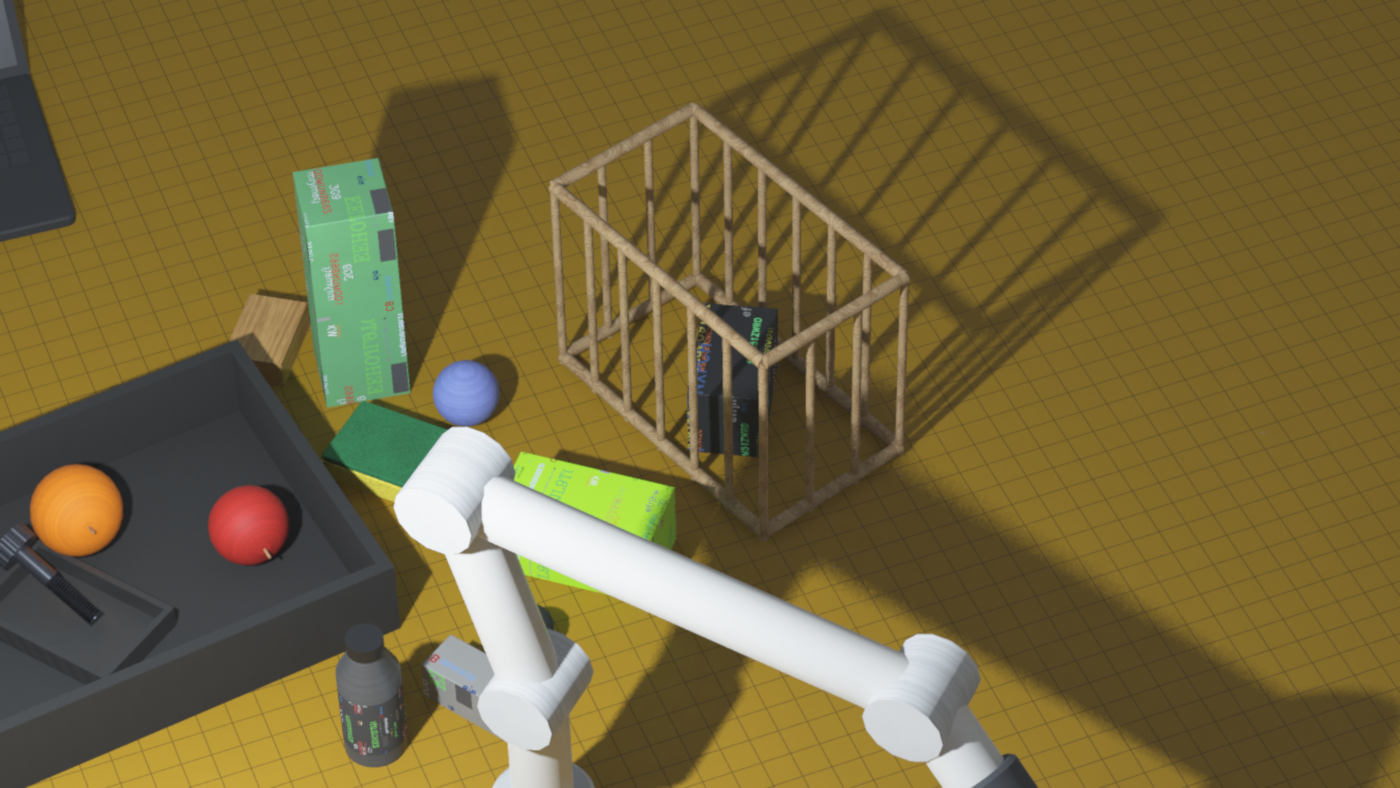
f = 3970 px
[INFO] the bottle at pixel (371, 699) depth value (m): 3.08
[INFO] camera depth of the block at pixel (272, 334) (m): 3.44
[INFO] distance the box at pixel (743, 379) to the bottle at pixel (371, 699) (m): 0.46
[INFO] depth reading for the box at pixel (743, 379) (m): 3.34
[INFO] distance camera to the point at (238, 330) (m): 3.45
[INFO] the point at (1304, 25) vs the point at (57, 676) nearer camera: point at (57, 676)
